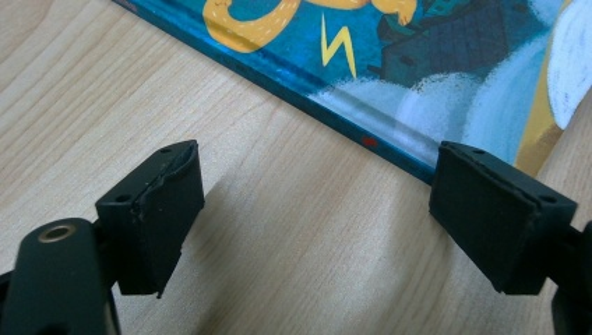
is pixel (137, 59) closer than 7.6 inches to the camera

Yep.

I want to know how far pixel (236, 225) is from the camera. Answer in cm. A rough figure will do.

Roughly 10 centimeters.

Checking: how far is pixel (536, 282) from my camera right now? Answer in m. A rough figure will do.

Roughly 0.06 meters.

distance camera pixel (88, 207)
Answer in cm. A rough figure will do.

Roughly 10 centimeters.

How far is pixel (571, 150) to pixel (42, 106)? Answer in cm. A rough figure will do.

Roughly 21 centimeters.

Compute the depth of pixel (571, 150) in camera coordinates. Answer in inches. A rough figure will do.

Roughly 5 inches.

